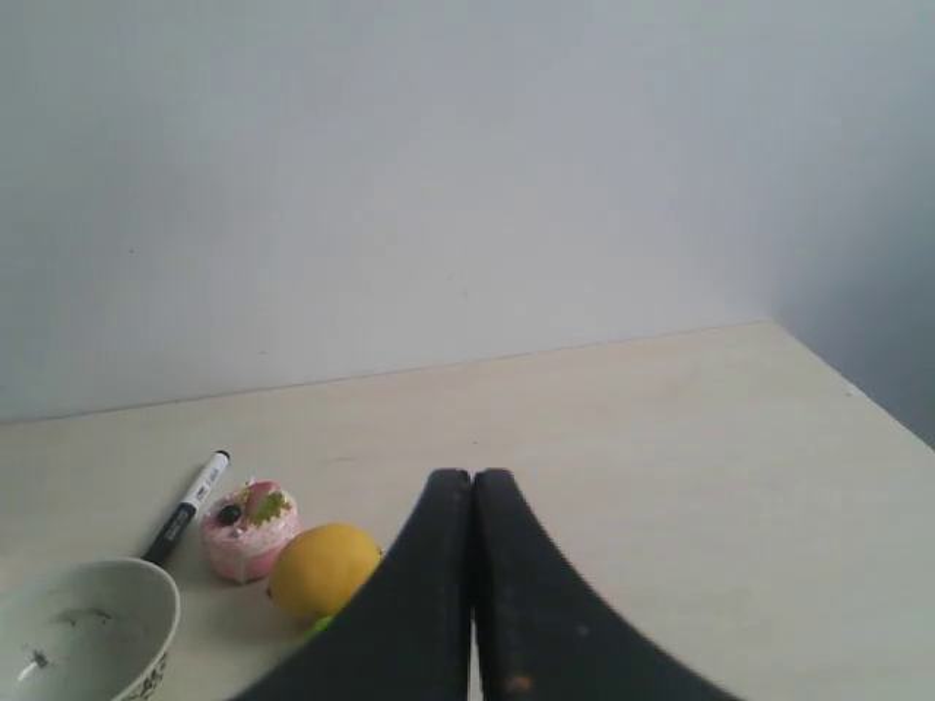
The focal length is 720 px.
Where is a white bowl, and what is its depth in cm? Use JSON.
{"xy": [81, 628], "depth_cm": 45.1}
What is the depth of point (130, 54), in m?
0.576
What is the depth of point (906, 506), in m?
0.519
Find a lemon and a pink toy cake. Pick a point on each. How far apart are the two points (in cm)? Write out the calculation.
Lemon: pixel (325, 571), depth ≈ 43.7 cm
Pink toy cake: pixel (250, 530), depth ≈ 49.0 cm
Offset in the image plane ≈ 6.1 cm
Depth offset = 49.0 − 43.7 = 5.3 cm
Distance = √(offset in the image plane² + depth offset²) = √(6.1² + 5.3²) = 8.1 cm
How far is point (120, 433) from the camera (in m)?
0.683
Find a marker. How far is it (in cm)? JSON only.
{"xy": [189, 506], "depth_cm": 56.0}
